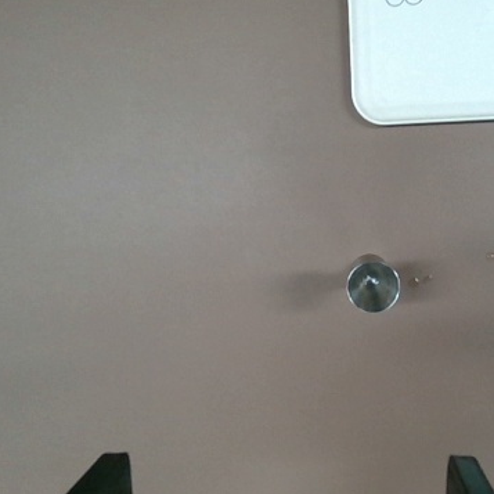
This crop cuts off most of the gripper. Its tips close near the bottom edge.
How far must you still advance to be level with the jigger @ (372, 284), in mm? 417 mm
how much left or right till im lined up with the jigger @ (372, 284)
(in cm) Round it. Right 6 cm
